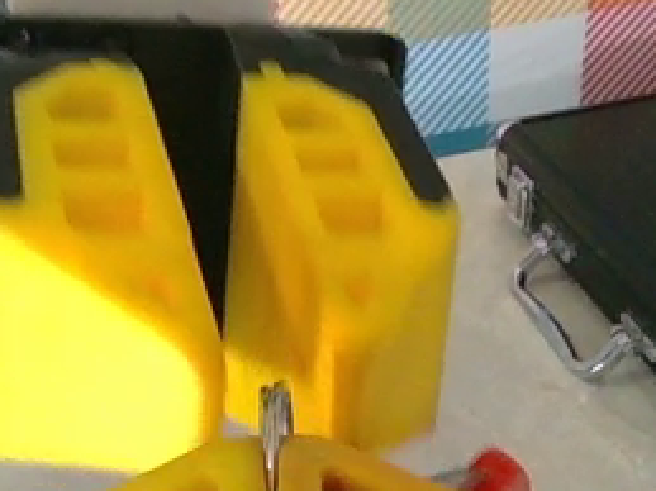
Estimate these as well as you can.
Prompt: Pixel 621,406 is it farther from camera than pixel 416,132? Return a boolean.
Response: true

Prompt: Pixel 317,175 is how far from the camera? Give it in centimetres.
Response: Pixel 317,175 lies at roughly 13.6 centimetres from the camera.

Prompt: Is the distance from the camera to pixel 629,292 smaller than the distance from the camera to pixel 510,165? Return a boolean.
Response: true

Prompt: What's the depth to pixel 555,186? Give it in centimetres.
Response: Pixel 555,186 has a depth from the camera of 63.0 centimetres.

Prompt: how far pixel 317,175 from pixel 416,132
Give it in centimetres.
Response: The real-world distance between pixel 317,175 and pixel 416,132 is approximately 2.2 centimetres.

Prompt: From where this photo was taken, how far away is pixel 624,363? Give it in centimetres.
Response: Pixel 624,363 appears at a camera distance of 58.8 centimetres.

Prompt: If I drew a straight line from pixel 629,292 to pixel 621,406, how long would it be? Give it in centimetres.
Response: The straight-line distance between pixel 629,292 and pixel 621,406 is 6.1 centimetres.

